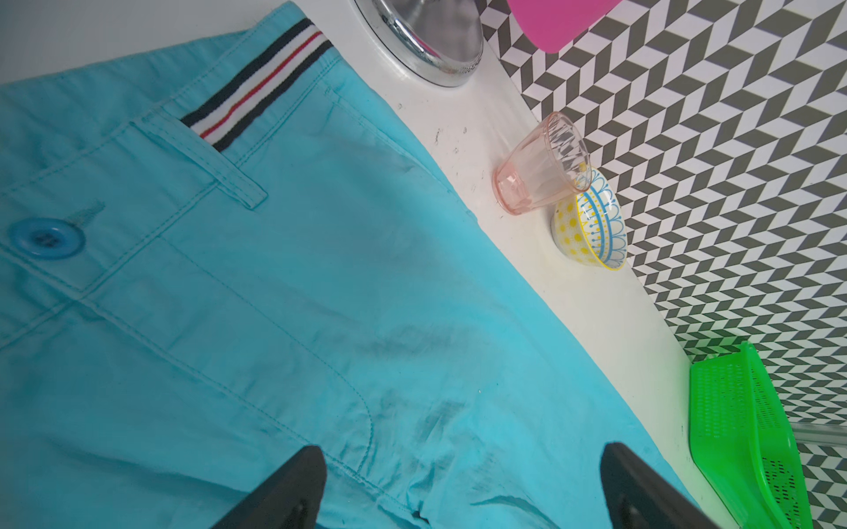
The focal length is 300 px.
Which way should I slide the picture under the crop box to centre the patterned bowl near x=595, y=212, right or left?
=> left
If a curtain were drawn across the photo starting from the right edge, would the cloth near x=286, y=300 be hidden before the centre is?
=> no
